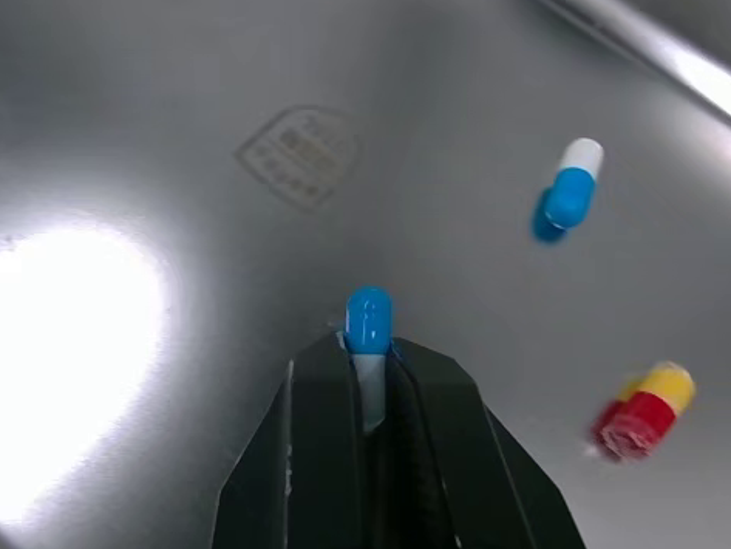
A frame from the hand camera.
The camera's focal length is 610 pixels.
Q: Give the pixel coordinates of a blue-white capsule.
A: (x=367, y=320)
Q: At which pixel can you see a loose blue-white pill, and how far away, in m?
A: (x=571, y=184), 0.133 m
